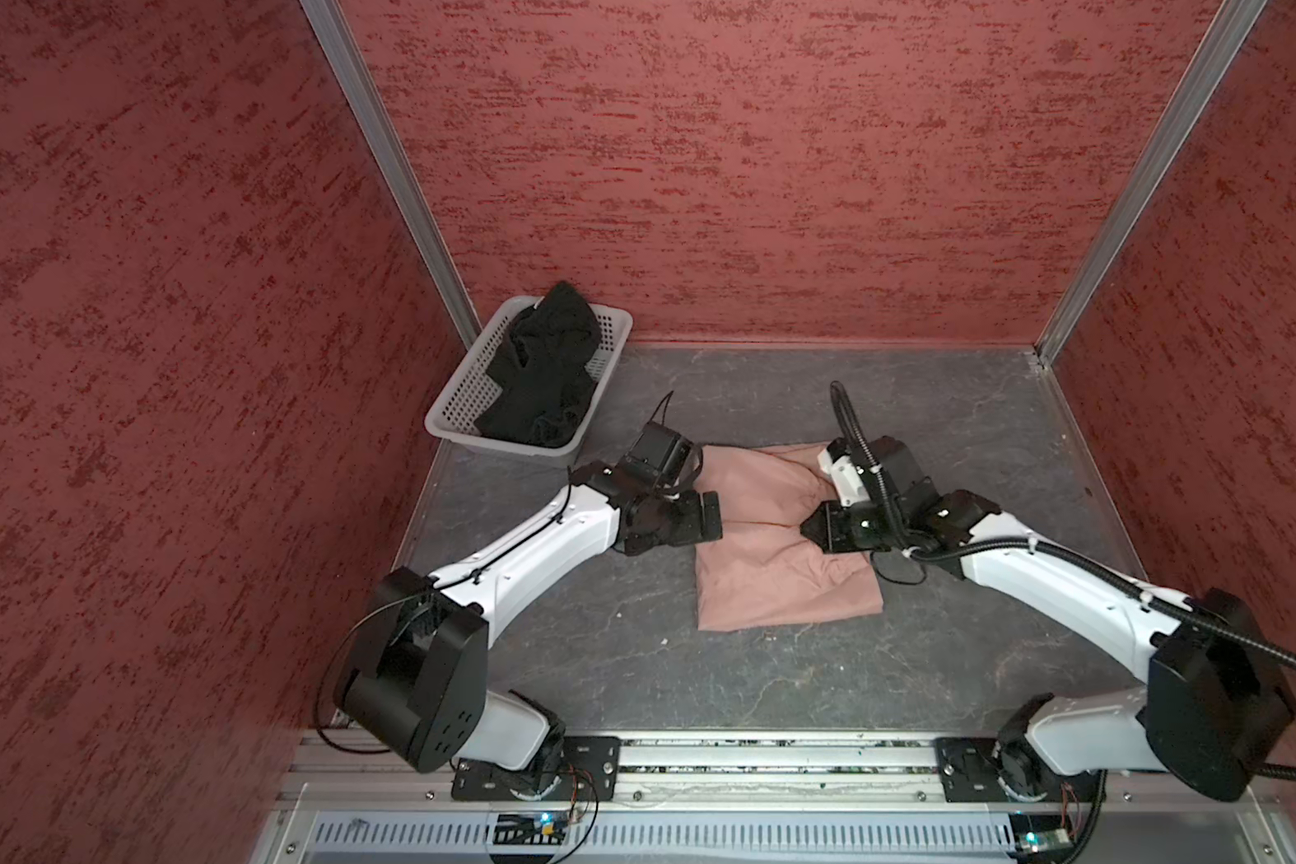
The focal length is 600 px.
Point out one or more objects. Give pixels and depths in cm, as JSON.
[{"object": "black shorts in basket", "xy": [557, 335], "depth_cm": 113.0}, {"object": "white perforated plastic basket", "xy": [613, 324], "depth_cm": 116.7}]
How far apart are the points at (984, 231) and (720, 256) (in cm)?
47.1
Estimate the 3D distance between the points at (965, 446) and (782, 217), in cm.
52.7
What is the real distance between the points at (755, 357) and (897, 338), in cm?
30.8
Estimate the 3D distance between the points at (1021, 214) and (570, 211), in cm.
78.1
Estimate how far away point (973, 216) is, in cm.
103.1
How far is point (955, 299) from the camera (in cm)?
118.0
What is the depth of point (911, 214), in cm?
102.5
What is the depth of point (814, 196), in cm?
99.8
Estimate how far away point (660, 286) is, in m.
1.150
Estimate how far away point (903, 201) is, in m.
1.006
